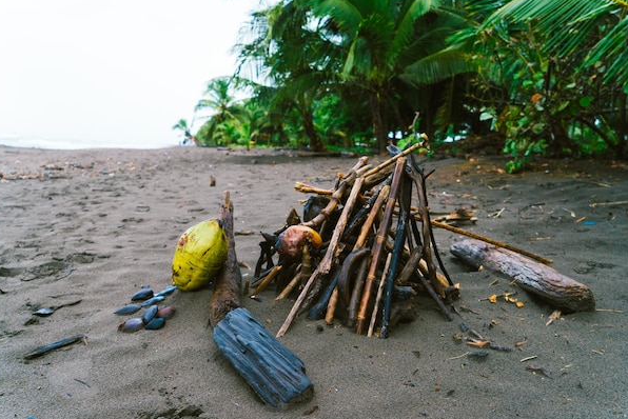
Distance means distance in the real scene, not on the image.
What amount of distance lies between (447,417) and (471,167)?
6.20 metres

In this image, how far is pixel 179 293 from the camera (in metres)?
2.26

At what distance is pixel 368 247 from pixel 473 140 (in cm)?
842

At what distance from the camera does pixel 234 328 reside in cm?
167

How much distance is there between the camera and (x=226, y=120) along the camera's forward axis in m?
27.3

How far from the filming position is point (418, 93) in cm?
1240

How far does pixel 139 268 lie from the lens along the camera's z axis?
2.75 metres

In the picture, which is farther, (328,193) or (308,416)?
(328,193)

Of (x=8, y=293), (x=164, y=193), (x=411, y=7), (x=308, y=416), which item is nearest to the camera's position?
(x=308, y=416)

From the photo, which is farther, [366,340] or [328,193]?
[328,193]

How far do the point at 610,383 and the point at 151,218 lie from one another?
3.98m

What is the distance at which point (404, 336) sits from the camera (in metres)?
1.80

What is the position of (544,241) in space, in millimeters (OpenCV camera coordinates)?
(1839, 257, 3201)

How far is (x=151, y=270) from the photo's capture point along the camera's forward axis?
2719mm

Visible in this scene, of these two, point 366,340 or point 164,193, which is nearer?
point 366,340

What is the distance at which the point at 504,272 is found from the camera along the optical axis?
2365 mm

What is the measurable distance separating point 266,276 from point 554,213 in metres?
3.23

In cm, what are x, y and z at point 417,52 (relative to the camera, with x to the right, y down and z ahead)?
(258, -391, 998)

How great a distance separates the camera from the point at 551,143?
6463mm

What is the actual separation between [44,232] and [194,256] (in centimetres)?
243

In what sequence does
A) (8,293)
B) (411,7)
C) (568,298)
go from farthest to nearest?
1. (411,7)
2. (8,293)
3. (568,298)

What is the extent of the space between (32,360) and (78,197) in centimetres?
429

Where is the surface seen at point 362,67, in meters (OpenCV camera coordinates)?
(1.06, -3.06, 8.70)
